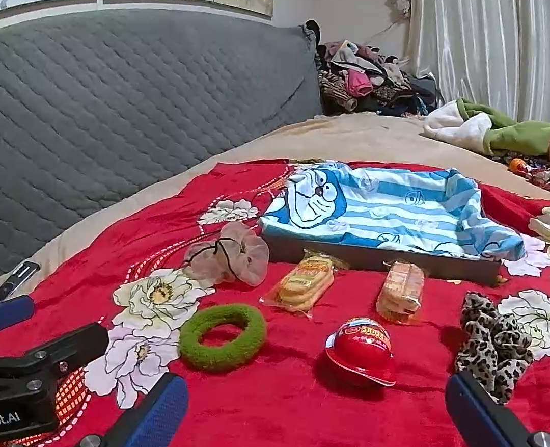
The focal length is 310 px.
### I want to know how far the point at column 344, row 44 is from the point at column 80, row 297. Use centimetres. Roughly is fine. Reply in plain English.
My estimate is 222 cm.

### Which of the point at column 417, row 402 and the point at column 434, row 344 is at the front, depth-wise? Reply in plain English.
Should be the point at column 417, row 402.

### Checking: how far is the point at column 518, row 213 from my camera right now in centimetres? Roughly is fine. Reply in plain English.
Close to 41 cm.

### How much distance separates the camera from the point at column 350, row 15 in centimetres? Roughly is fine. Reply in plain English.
Somewhere near 231 cm.

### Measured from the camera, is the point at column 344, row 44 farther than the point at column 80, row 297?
Yes.

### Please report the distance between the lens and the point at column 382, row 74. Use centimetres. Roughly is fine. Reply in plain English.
Depth: 185 cm.

